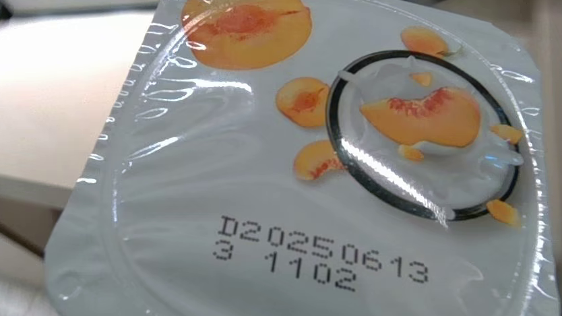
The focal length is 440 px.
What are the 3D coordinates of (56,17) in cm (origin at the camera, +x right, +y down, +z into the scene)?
(-35.3, -22.1, 68.1)

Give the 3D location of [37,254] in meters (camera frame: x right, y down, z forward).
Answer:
(-0.506, 0.200, 0.877)

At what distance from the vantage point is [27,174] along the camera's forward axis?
0.504 metres

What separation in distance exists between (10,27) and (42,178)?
356mm

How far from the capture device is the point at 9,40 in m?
0.681

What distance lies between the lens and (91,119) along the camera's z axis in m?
0.537

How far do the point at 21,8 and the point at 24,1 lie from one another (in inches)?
0.82

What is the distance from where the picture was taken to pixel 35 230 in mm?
841

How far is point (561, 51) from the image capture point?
42.8cm

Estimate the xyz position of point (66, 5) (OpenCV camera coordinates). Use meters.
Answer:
(-0.325, -0.231, 0.656)

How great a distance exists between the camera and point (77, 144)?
1.695 feet

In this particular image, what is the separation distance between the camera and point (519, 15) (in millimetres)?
498

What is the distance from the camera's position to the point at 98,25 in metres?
0.653

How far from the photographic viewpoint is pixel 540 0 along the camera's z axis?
46.9 cm
